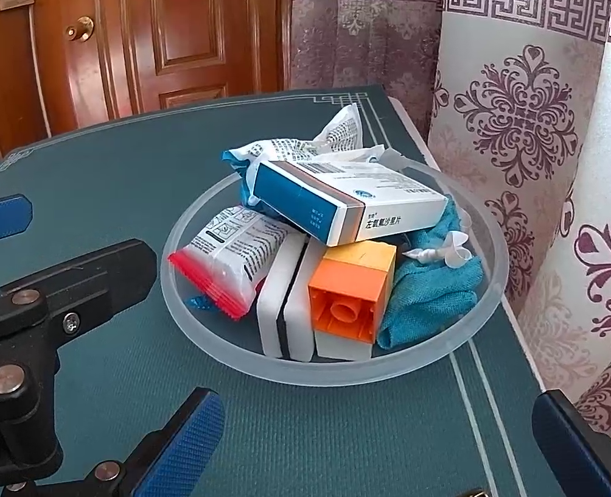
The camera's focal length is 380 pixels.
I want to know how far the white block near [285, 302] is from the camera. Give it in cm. 18.1 centimeters
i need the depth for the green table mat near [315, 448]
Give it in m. 0.163 meters
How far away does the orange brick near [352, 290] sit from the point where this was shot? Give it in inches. 6.2 inches
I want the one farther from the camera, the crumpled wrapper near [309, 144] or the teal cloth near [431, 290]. The crumpled wrapper
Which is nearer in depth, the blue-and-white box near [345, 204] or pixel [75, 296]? Pixel [75, 296]
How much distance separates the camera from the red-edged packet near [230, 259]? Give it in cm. 20.1 centimeters
